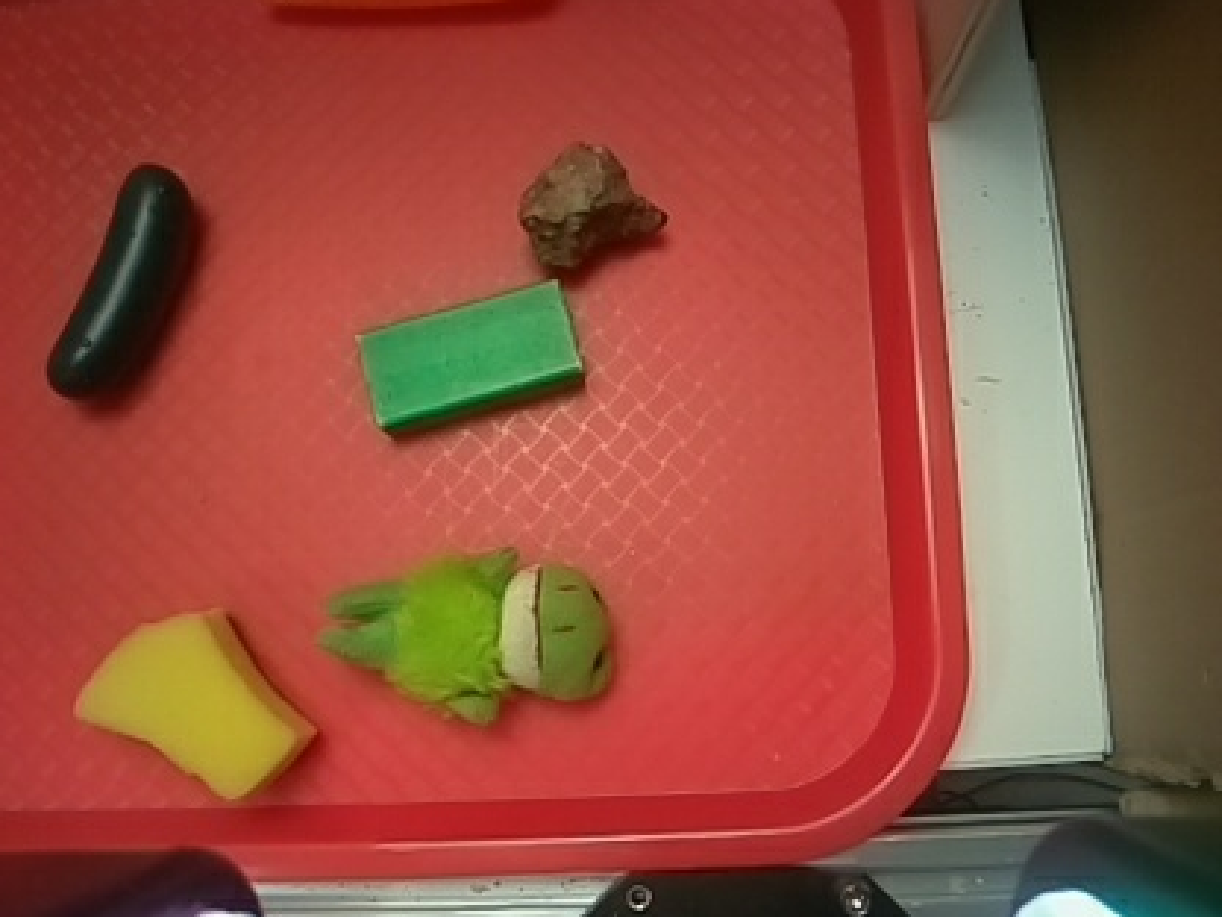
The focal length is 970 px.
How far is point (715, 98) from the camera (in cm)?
30.3
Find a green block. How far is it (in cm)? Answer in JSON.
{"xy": [474, 360], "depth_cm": 28.0}
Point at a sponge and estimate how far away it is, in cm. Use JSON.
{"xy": [198, 703], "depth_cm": 26.9}
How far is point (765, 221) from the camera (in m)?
0.300
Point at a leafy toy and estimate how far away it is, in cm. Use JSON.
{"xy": [480, 630], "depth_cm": 26.0}
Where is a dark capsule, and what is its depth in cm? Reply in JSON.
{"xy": [118, 280], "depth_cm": 28.2}
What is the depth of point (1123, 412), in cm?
27.0
